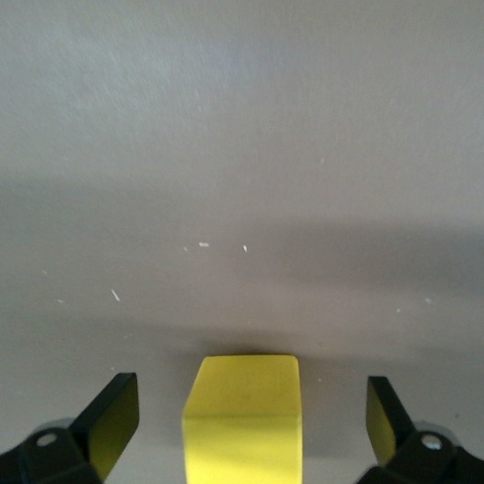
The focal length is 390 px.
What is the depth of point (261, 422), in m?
0.161
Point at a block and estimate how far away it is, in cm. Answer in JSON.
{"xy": [242, 413], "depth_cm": 16.4}
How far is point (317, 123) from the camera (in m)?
0.181
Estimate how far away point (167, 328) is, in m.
0.205
